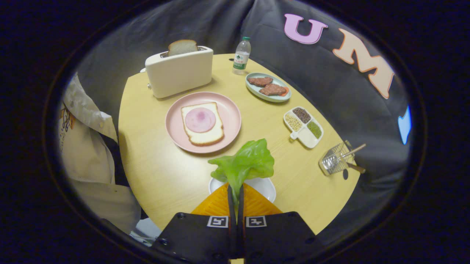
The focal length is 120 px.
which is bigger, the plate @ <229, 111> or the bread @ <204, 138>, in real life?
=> the plate
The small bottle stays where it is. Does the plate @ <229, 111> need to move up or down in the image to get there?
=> up
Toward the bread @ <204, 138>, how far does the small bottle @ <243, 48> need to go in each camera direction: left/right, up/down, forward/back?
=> 10.2 centimetres left, then 41.2 centimetres down, then 8.0 centimetres back
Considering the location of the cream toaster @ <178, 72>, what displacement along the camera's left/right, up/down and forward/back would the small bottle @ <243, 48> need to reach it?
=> 19.9 centimetres left, then 19.0 centimetres down, then 7.8 centimetres back
